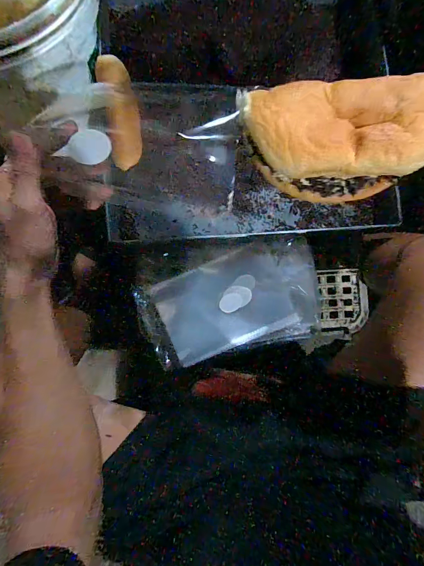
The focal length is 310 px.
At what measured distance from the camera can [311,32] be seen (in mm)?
568

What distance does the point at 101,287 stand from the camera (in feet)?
1.57

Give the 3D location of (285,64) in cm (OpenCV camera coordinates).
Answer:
(14.5, -43.3, 61.2)

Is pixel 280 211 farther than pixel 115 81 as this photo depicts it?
Yes

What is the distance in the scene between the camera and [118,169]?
19.54 inches

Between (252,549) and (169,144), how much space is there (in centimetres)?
59.1

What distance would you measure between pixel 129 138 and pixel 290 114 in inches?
14.50

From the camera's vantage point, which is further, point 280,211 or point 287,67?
point 287,67

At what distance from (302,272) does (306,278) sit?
1.2 centimetres

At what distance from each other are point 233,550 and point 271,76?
0.79 m

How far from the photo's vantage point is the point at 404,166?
0.21m

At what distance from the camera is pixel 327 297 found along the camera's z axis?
54.5 centimetres

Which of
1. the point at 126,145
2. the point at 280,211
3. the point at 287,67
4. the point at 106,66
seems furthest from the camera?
the point at 287,67

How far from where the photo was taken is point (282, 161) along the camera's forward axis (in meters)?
0.21

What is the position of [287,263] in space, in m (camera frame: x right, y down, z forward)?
(0.127, -0.034, 0.524)

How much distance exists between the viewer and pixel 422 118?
19.9cm

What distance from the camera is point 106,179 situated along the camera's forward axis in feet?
1.58

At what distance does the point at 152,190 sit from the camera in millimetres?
524

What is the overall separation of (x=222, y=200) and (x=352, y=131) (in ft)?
1.18

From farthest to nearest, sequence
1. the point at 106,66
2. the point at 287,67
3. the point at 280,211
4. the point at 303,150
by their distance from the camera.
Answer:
the point at 287,67 > the point at 280,211 > the point at 106,66 > the point at 303,150

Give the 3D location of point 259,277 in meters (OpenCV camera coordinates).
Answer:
(0.082, -0.010, 0.534)

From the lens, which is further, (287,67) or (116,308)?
(287,67)

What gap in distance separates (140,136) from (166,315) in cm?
29.8
